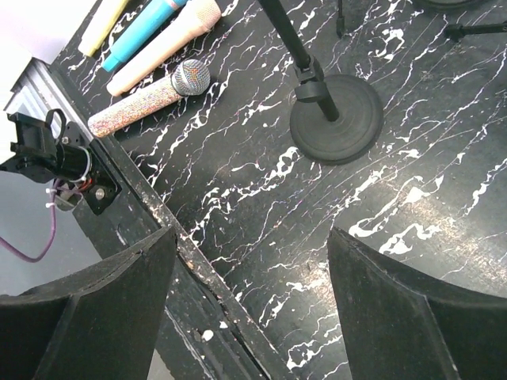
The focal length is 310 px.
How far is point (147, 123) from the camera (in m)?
0.53
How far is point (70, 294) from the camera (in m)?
0.07
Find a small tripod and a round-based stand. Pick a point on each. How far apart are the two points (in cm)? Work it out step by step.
Small tripod: pixel (455, 32), depth ≈ 34.2 cm
Round-based stand: pixel (333, 142), depth ≈ 37.4 cm
Offset in the image plane ≈ 17.4 cm
Depth offset = 37.4 - 34.2 = 3.2 cm
Total distance = sqrt(offset in the image plane^2 + depth offset^2) = sqrt(17.4^2 + 3.2^2) = 17.7 cm
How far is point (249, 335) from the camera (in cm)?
41.3
